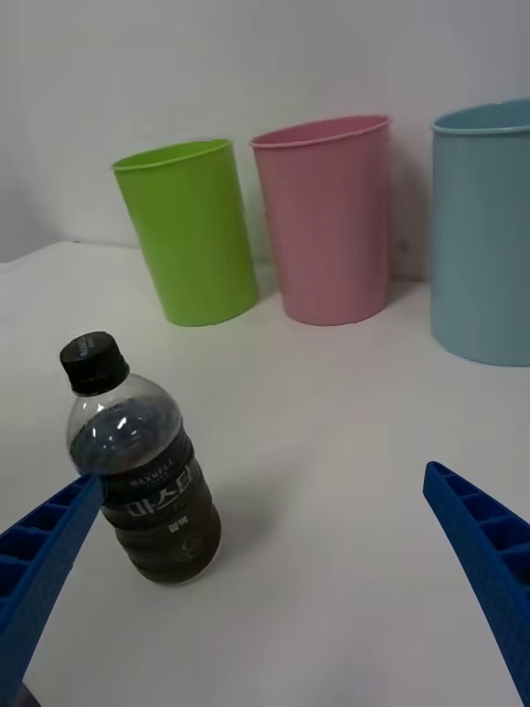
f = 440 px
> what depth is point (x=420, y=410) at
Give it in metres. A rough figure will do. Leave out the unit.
0.41
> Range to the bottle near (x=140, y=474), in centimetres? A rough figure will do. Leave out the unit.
24
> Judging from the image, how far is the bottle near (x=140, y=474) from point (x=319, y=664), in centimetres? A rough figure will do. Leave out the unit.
15
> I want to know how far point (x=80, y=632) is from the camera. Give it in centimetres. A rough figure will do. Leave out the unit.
29
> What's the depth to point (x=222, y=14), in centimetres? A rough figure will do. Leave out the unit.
57
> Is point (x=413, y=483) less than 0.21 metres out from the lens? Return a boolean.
False
